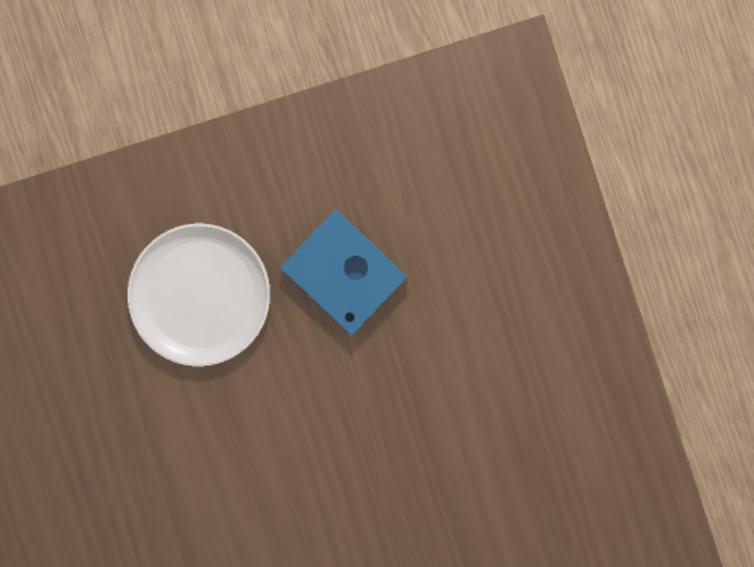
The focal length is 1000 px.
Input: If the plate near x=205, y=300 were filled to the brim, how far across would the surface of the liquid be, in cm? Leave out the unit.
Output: 13
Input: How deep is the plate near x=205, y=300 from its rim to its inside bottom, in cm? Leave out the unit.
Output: 1
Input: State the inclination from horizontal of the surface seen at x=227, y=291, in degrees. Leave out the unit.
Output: 0
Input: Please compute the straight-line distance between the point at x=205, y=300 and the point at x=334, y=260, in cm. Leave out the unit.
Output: 13
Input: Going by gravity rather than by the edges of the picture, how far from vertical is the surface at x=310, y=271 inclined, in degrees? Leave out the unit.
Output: 90
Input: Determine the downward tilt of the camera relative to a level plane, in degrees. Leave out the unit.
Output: 89
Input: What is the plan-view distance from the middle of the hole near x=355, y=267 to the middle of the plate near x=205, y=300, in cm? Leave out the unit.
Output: 15
